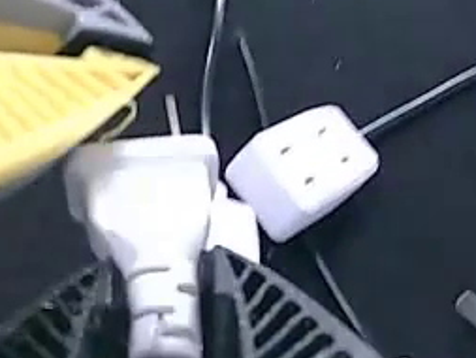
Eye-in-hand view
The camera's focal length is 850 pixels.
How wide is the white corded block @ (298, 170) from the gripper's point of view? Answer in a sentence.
To fit around the white corded block @ (298, 170), the fingers should spread 3.3 cm.
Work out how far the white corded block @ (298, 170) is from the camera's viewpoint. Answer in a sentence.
The white corded block @ (298, 170) sits 26.3 cm from the camera.
